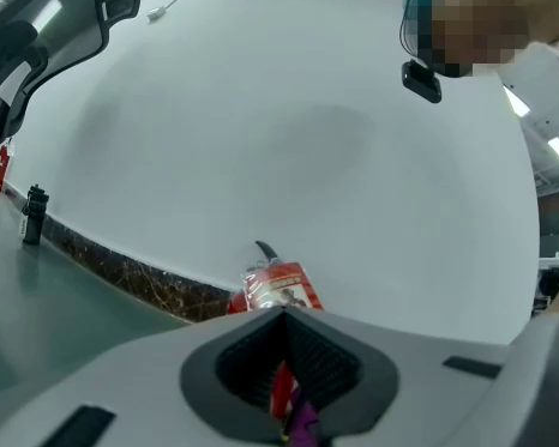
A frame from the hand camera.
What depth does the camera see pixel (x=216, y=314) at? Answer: 347 mm
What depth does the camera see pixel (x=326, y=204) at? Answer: 379 mm
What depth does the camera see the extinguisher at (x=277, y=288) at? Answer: 234 mm
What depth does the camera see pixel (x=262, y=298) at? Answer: 228 mm
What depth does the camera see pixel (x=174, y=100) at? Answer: 444 mm
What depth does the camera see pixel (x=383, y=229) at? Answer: 361 mm
